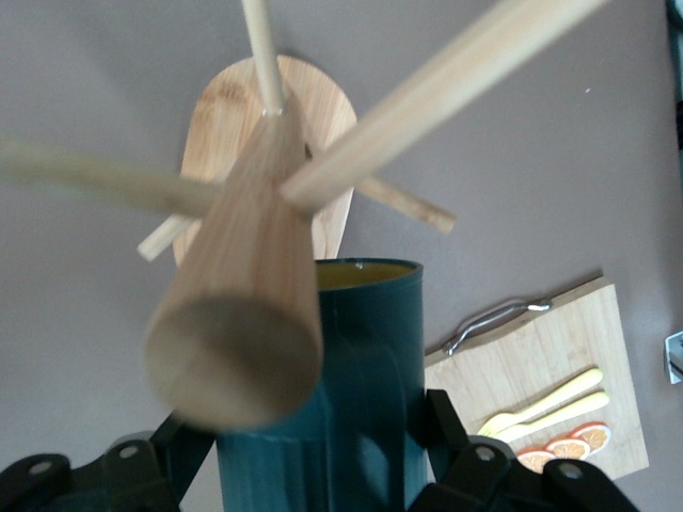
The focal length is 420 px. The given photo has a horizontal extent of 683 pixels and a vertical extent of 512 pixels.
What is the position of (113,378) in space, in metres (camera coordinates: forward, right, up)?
(0.411, -0.231, -0.118)

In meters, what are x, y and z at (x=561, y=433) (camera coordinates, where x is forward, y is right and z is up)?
(0.496, 0.262, -0.209)

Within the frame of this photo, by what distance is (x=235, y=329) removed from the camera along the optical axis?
5.2cm

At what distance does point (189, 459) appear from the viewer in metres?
0.129

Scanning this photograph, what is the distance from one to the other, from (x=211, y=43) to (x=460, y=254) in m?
0.270

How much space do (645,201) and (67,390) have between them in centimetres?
59.2

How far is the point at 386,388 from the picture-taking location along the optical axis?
116 mm

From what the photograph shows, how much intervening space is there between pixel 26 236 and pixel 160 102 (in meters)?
0.162

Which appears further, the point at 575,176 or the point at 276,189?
the point at 575,176

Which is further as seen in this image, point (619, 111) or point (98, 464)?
point (619, 111)

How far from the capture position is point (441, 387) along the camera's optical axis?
0.443 meters

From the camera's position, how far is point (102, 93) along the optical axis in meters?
0.296

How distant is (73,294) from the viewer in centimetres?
36.5

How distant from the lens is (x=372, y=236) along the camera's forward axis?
1.220ft

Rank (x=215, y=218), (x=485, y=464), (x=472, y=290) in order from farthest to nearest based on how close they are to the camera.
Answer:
(x=472, y=290), (x=485, y=464), (x=215, y=218)

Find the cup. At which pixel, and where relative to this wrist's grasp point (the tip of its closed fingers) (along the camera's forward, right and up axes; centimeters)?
(368, 395), offset (-5.1, 1.7, 2.5)

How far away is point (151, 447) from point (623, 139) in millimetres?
413

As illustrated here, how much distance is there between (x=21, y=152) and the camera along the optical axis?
0.252ft
